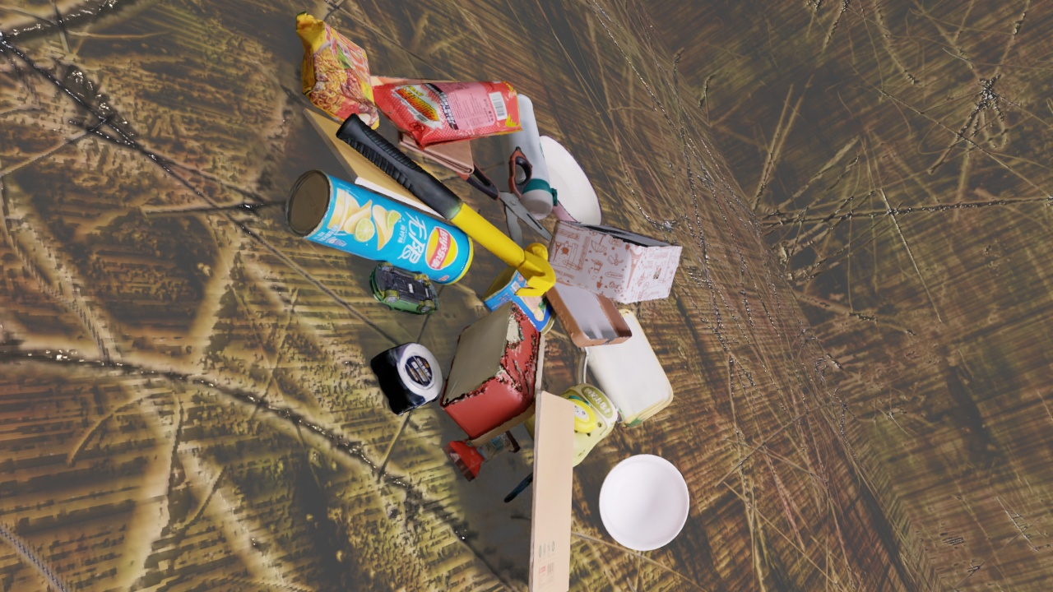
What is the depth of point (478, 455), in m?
0.799
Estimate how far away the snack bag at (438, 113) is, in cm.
102.0
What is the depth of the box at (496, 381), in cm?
82.0
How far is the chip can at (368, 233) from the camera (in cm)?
80.8
